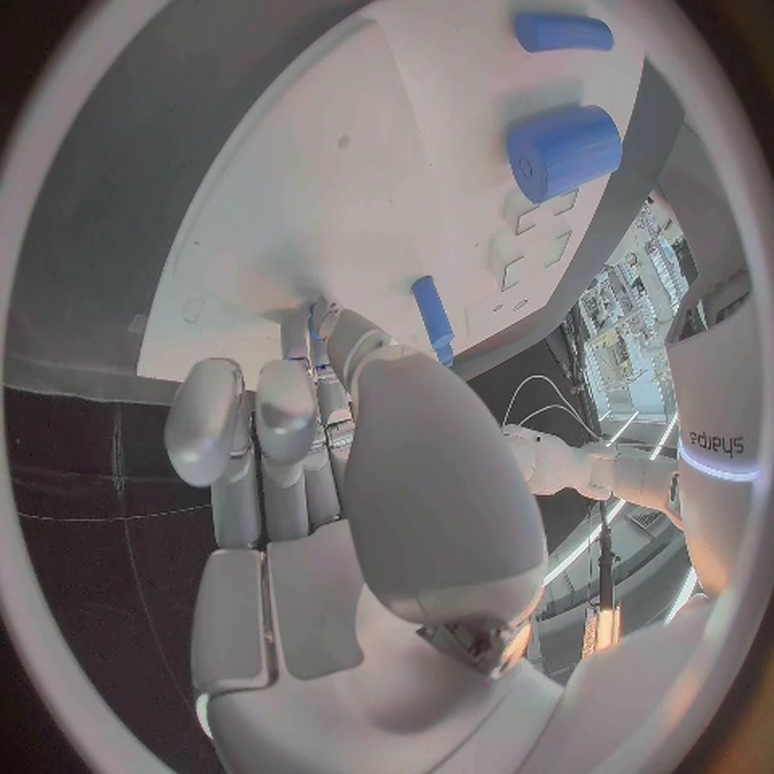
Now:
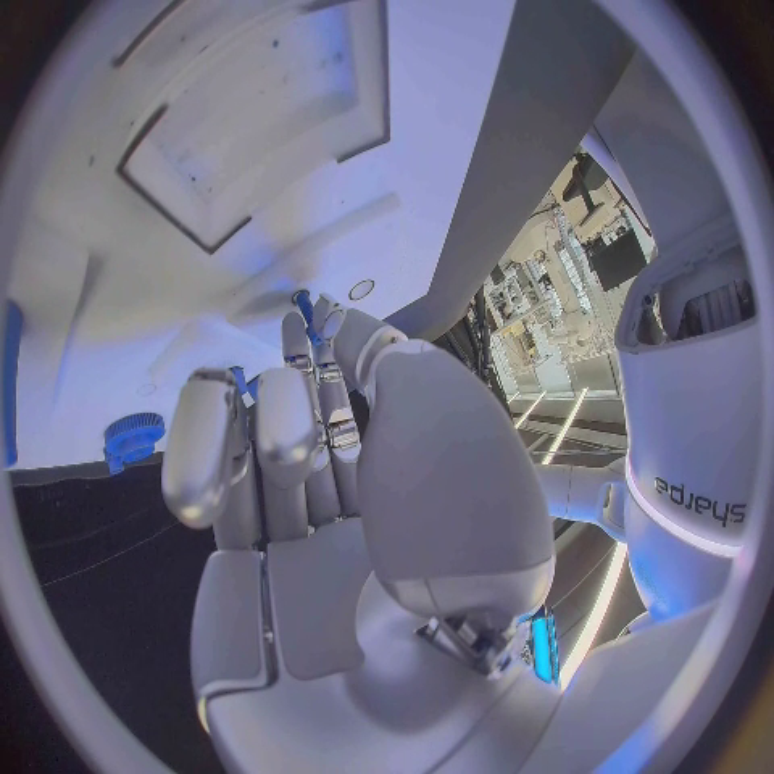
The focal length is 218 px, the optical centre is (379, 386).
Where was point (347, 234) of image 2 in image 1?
[524, 281]
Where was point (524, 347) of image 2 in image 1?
[618, 360]
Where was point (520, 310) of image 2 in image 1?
[613, 317]
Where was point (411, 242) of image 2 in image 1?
[544, 281]
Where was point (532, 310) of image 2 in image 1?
[626, 318]
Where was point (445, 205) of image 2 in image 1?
[563, 263]
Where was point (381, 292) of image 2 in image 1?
[522, 307]
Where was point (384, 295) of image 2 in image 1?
[522, 309]
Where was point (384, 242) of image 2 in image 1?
[534, 283]
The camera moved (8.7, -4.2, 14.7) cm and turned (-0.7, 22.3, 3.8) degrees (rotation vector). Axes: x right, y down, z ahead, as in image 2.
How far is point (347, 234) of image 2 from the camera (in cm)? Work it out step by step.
Match in image 1: (524, 281)
Lens distortion: too large to triangulate
Estimated depth ≈ 10.9 cm
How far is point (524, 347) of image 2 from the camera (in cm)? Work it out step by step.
Match in image 1: (618, 360)
Lens distortion: too large to triangulate
Estimated depth ≈ 297.2 cm
